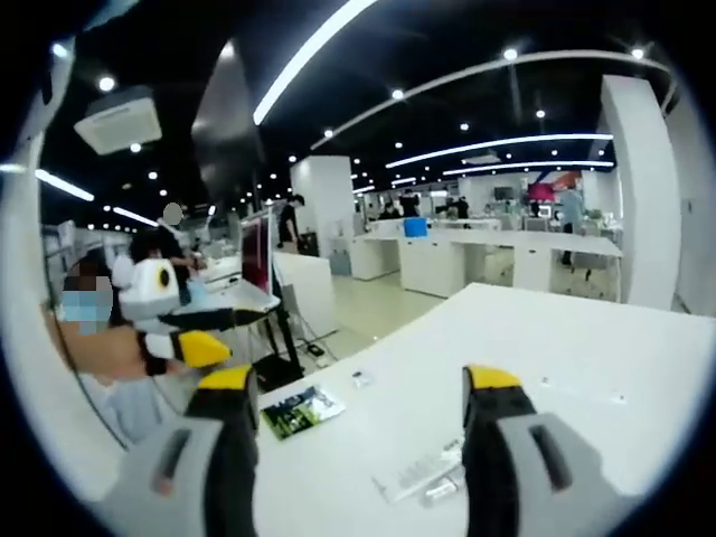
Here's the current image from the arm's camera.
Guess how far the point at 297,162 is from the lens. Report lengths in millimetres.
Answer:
Roughly 4496mm.
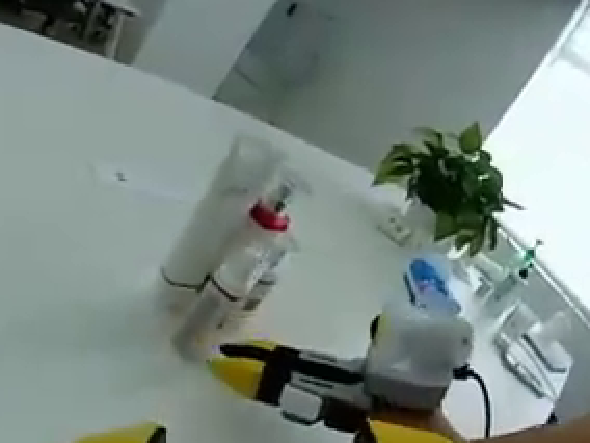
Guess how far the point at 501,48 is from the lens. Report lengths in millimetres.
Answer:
Roughly 2424mm.
